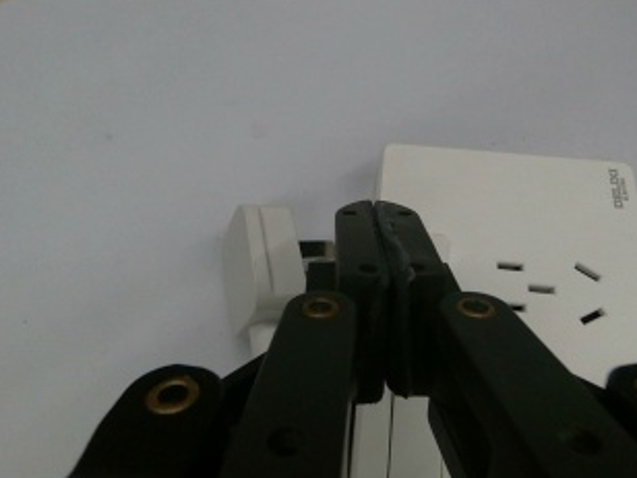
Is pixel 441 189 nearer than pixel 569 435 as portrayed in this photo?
No

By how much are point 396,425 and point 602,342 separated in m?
0.063

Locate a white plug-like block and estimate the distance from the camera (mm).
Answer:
(257,261), 128 mm

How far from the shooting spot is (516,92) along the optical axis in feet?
0.620

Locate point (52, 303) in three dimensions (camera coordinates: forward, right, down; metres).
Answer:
(0.166, -0.096, 0.023)

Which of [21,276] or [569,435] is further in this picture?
[21,276]

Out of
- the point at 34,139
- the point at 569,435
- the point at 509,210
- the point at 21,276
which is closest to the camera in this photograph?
the point at 569,435

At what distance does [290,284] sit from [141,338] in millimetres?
65

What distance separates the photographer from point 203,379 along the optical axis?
6.3 centimetres

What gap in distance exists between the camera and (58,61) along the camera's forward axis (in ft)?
0.700

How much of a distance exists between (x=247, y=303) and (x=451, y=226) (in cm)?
6.7

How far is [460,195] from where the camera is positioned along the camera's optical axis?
144mm

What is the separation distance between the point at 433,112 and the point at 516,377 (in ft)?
0.492

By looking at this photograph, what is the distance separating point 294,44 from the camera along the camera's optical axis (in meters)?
0.208

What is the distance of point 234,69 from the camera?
205mm

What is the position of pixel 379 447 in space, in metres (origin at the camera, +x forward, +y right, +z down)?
(0.116, 0.016, 0.054)

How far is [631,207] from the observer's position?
13.8 cm

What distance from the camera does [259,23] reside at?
215mm
